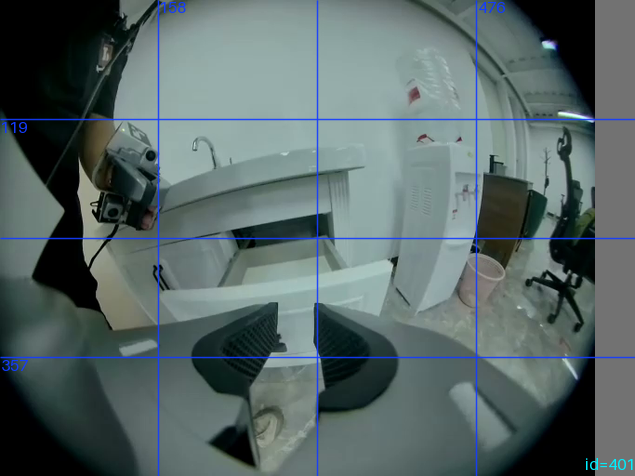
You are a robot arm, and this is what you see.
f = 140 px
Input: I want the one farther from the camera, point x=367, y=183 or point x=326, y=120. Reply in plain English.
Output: That's point x=367, y=183.
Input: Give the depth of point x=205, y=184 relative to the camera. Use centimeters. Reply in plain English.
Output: Roughly 25.6 cm.
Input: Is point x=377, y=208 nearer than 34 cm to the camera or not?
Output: nope
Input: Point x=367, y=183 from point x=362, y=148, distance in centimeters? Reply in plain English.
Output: I'd say 59.2 cm.
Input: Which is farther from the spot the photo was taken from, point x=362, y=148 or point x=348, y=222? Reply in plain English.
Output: Point x=348, y=222 is deeper.
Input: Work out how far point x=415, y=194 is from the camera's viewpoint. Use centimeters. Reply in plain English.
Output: It's roughly 56.9 cm from the lens.
